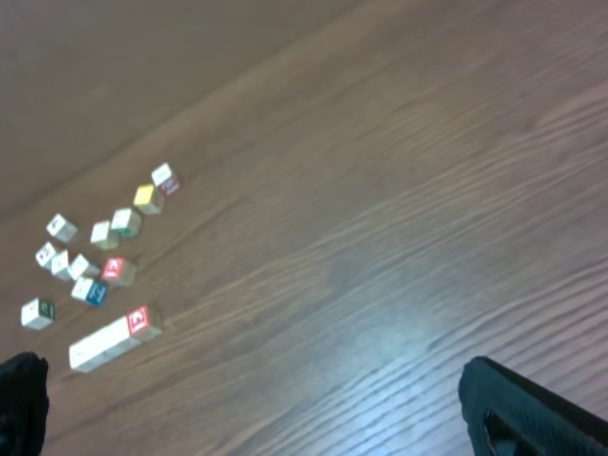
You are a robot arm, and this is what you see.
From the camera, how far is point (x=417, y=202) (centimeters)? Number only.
47.9
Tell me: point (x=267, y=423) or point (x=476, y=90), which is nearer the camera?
point (x=267, y=423)
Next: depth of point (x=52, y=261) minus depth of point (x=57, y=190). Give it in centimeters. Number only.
-13.0
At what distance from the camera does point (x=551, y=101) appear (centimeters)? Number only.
48.6
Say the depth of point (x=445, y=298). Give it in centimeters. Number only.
41.8
